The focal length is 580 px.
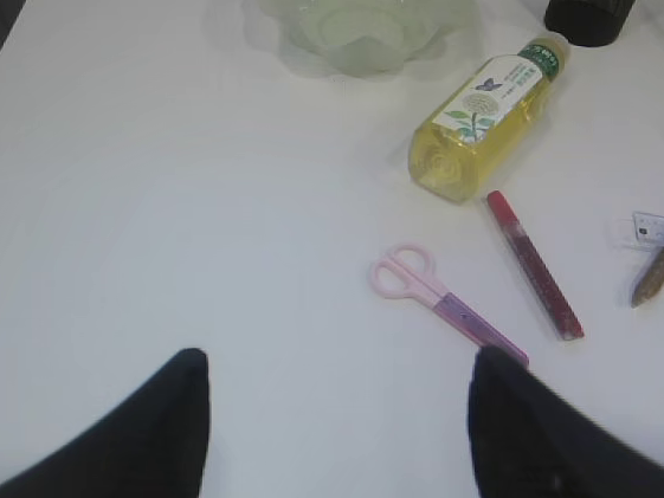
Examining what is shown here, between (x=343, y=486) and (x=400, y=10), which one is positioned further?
(x=400, y=10)

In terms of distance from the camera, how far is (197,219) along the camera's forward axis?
17.59 inches

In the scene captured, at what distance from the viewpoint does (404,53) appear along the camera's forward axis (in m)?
0.55

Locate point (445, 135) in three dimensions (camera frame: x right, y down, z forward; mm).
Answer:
(83, -84, 427)

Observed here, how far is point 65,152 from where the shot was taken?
485 millimetres

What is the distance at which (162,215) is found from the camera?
44.7cm

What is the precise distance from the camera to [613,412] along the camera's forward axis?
368mm

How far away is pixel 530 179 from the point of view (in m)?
0.49

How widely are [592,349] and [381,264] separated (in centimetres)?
15.1

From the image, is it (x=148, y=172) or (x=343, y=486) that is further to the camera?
(x=148, y=172)

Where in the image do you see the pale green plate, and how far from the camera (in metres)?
(365, 17), 0.622 metres

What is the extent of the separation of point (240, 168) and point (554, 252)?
256 millimetres

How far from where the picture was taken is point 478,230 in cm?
45.1

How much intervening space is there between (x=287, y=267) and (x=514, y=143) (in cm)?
21.1

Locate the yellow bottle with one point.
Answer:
(482, 110)

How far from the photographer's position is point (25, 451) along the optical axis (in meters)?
0.34

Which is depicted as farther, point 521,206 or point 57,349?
point 521,206

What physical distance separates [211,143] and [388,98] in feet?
0.56

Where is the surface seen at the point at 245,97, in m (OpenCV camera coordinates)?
(-0.080, -0.140, 0.536)
